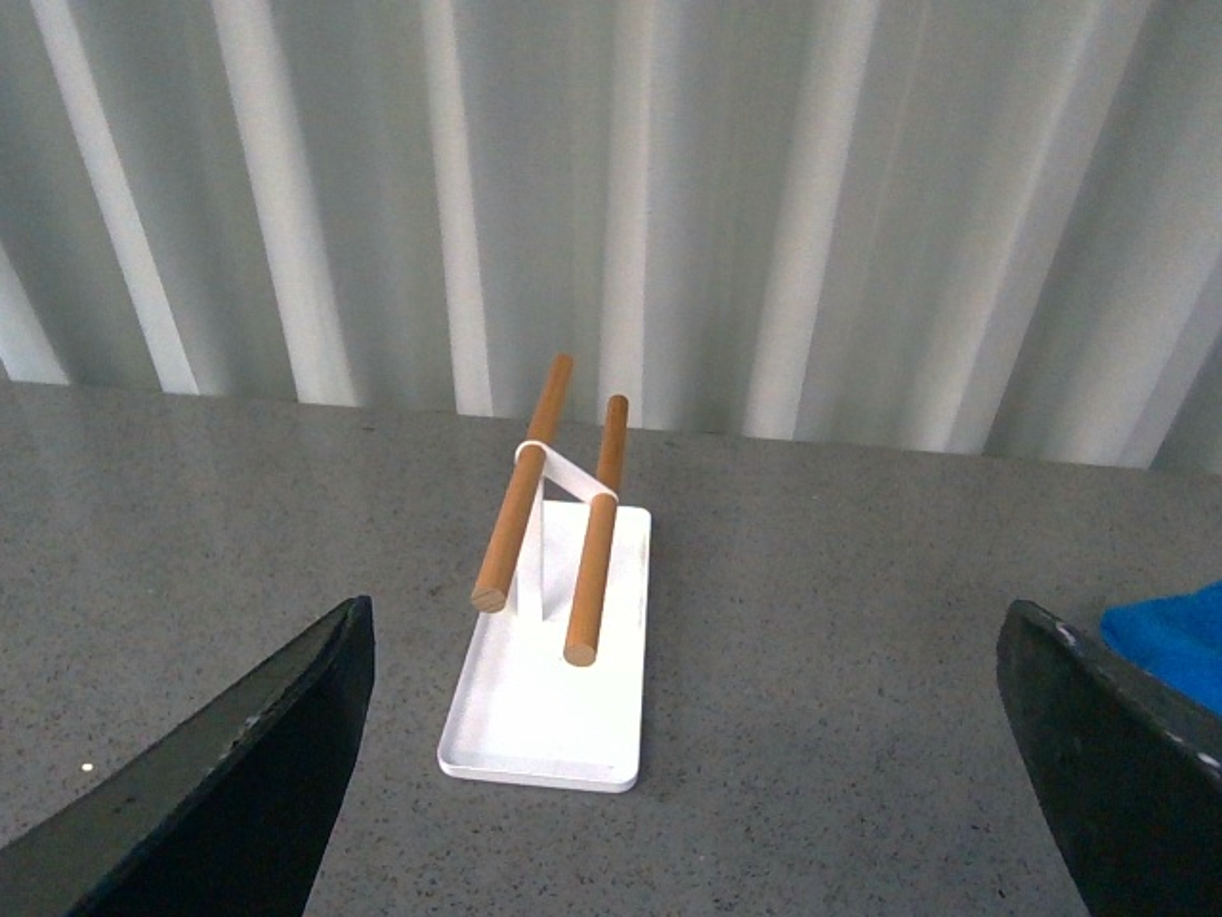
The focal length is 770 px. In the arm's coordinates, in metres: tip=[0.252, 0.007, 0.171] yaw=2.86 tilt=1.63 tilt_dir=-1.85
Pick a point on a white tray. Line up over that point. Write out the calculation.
White tray: pixel (537, 721)
Where the gripper would land: below the picture
Offset right in the picture: about -0.042 m
Offset up in the picture: about 0.236 m
Picture right, in the arm's axes = (cos(yaw), sin(yaw)) = (cos(2.86), sin(2.86)) = (-0.961, 0.278)
Picture up, in the arm's axes = (-sin(yaw), cos(yaw)) = (-0.278, -0.961)
Move = offset right * picture right + offset up * picture up = -0.042 * (-0.961, 0.278) + 0.236 * (-0.278, -0.961) = (-0.025, -0.238) m
Goal = tip + move = (0.252, 0.007) + (-0.025, -0.238) = (0.227, -0.231) m
Distance to move = sqrt((-0.025)^2 + (-0.238)^2) = 0.239 m
Lined up before moving (within 0.02 m)? 0.239 >= 0.02, so no
